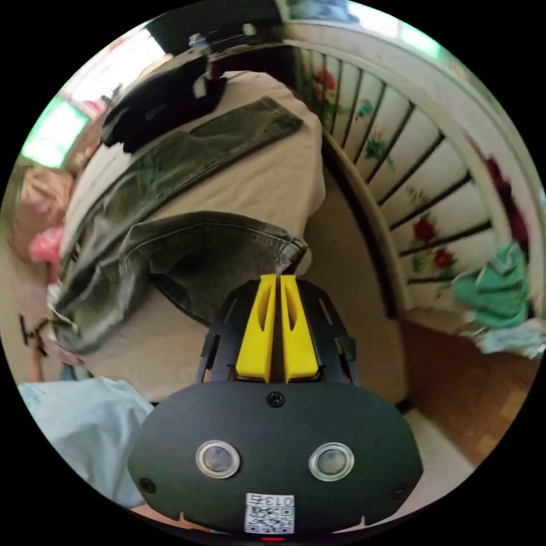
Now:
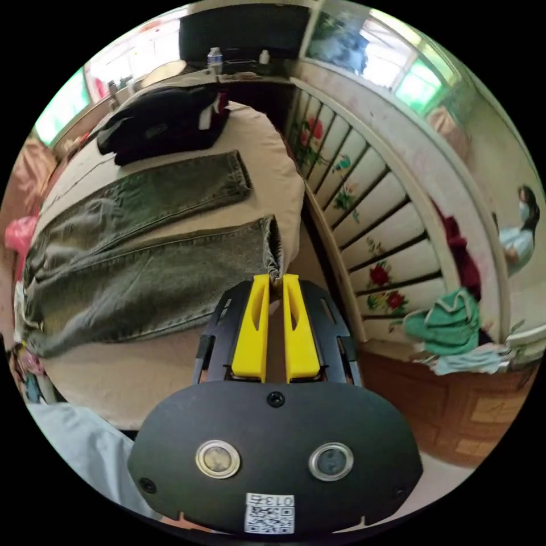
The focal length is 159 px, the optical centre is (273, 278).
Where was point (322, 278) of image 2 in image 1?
[361, 240]
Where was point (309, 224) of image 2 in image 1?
[341, 181]
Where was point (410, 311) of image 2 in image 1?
[460, 271]
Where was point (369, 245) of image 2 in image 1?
[410, 195]
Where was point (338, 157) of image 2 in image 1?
[358, 103]
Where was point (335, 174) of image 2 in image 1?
[359, 121]
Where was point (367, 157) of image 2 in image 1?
[387, 97]
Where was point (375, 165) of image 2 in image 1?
[398, 103]
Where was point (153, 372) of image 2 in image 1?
[167, 332]
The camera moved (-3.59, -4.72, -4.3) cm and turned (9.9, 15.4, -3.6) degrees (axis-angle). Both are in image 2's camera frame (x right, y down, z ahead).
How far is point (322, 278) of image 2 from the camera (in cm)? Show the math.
Match in image 1: (361, 240)
Lens distortion: too large to triangulate
Depth ≈ 102.9 cm
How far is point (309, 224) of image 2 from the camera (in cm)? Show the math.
Match in image 1: (341, 181)
Lens distortion: too large to triangulate
Depth ≈ 100.8 cm
